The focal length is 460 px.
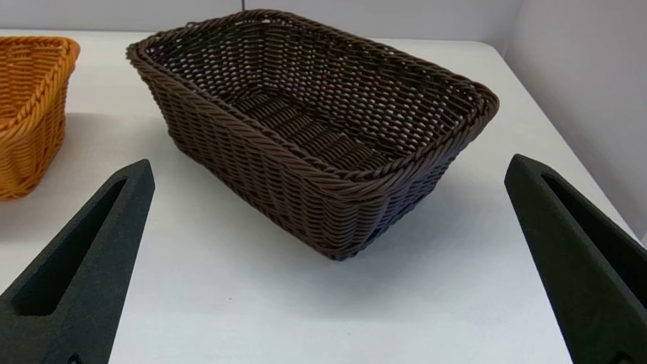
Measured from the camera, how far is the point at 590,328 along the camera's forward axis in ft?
0.30

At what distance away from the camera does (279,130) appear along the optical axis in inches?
18.50

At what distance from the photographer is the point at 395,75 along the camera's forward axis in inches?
16.52

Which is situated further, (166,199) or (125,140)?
(125,140)

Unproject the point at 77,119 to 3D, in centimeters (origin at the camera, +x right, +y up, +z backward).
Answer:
(-27.2, 6.9, -48.7)

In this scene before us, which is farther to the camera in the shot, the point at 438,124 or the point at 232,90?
the point at 232,90

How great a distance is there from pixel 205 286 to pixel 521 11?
1.960ft

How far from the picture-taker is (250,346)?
0.28 m

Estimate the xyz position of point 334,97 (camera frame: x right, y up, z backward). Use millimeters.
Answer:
(10, 87, -475)

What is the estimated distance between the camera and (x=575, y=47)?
0.54 metres

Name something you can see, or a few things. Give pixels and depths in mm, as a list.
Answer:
- dark brown basket (315, 124): 481 mm

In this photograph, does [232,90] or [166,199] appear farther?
[232,90]

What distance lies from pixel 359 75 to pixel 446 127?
0.337ft

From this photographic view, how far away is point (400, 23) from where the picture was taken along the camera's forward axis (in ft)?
2.27

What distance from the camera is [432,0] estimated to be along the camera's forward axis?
2.196 feet

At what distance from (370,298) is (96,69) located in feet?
1.61

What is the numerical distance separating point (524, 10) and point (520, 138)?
0.27 metres

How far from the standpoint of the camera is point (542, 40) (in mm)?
613
